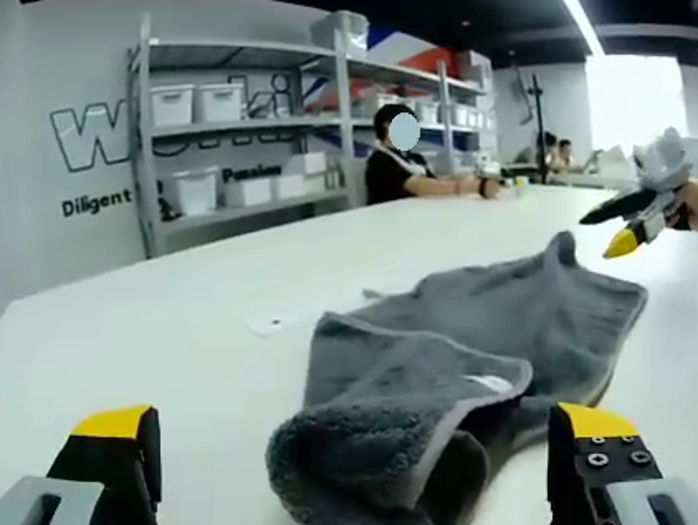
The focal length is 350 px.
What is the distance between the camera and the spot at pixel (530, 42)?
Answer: 436.2 cm
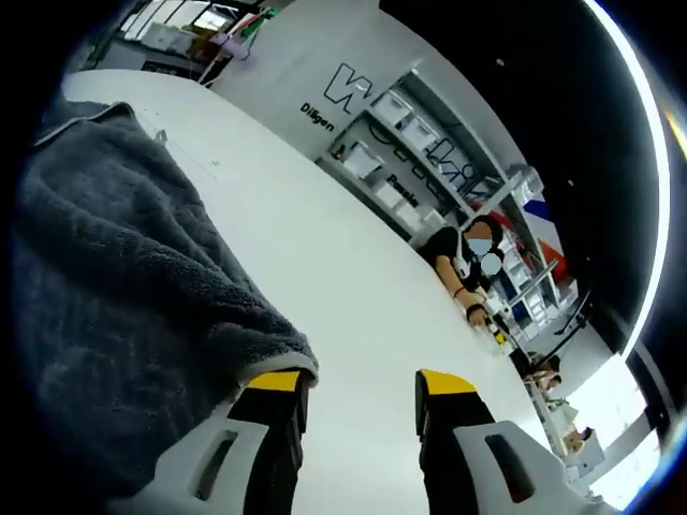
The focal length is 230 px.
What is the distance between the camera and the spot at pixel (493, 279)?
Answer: 315.4 cm
